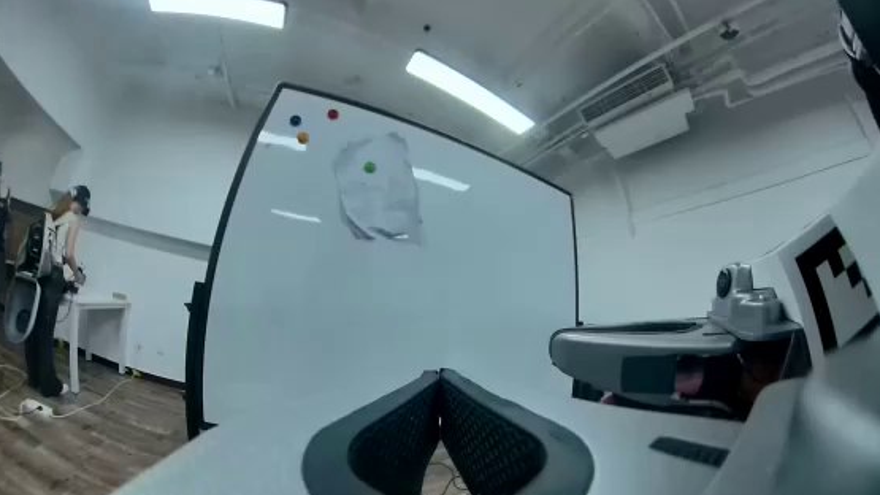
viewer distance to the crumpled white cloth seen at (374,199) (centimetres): 63.6
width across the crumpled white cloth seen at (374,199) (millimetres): 216
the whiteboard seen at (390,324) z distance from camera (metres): 0.601
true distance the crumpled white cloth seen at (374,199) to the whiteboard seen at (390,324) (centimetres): 33.7
